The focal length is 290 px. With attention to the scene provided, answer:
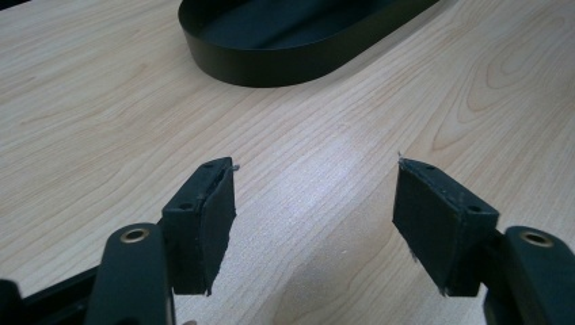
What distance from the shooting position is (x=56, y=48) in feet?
0.900

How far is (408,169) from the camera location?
9.1 centimetres

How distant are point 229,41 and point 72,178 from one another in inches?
6.36

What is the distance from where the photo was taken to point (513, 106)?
0.188 meters

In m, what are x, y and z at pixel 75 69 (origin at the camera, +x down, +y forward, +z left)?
(-0.079, 0.250, 0.181)

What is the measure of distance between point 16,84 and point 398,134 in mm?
301

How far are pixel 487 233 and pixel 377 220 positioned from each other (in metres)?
0.079

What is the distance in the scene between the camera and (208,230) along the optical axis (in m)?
0.075

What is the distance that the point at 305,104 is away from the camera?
0.666ft

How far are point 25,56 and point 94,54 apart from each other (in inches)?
2.66

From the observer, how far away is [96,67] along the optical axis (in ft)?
0.820

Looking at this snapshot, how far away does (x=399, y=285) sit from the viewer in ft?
0.417

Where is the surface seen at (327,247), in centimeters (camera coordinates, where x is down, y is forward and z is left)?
(4.1, 14.0, -2.0)

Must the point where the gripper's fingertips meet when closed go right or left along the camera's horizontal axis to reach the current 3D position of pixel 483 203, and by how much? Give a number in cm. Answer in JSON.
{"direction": "right", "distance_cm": 3.7}

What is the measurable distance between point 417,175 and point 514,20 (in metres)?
0.259

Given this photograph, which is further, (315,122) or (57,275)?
(315,122)

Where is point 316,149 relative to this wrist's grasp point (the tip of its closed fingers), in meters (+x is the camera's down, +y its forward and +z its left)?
(-0.014, 0.065, -0.008)

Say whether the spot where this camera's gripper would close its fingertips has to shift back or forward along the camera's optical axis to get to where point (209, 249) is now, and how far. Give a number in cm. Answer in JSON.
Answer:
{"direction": "back", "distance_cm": 3.6}

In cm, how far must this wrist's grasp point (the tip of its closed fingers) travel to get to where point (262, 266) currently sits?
5.3

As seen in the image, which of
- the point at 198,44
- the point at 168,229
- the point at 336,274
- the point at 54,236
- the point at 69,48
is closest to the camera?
the point at 168,229

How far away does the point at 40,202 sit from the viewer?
16.7cm

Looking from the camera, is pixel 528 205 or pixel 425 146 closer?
pixel 528 205

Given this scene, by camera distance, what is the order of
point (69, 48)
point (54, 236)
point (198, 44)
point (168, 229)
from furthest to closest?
point (69, 48), point (198, 44), point (54, 236), point (168, 229)

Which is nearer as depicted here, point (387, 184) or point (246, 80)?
point (387, 184)

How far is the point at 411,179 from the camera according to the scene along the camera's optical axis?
89 mm

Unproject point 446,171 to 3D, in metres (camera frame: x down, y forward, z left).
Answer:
(0.005, 0.161, -0.089)

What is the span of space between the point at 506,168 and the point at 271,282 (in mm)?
140
